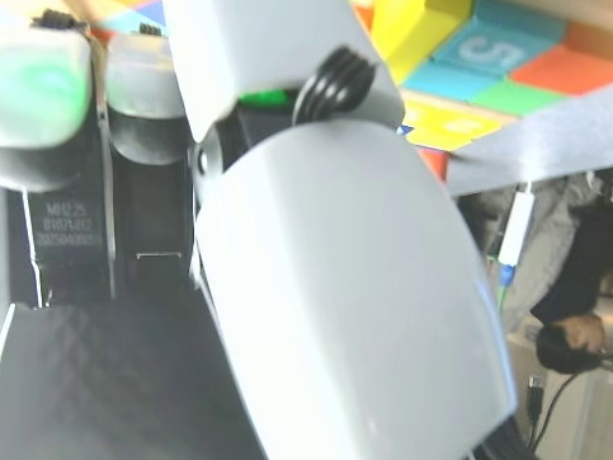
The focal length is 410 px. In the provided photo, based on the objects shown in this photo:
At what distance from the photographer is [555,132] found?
30.5 cm

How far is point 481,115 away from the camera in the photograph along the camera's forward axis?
194 mm

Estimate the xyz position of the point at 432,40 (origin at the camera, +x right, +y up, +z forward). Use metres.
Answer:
(0.041, 0.062, 0.135)

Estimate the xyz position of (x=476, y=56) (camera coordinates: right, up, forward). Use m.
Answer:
(0.058, 0.059, 0.141)

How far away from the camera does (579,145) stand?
0.321 meters

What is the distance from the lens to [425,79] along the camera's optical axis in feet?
0.546

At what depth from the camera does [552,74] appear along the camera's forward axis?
14.3 centimetres

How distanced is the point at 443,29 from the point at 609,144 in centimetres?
25.7

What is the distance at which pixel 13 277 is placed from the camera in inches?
17.47

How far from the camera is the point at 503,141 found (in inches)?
13.76

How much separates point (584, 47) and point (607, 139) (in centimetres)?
21.8

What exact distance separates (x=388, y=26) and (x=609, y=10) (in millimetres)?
69

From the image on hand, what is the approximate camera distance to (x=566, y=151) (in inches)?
13.42

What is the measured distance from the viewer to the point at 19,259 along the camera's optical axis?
0.450 meters

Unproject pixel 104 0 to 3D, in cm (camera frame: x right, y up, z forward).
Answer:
(-9.4, 10.7, 19.0)
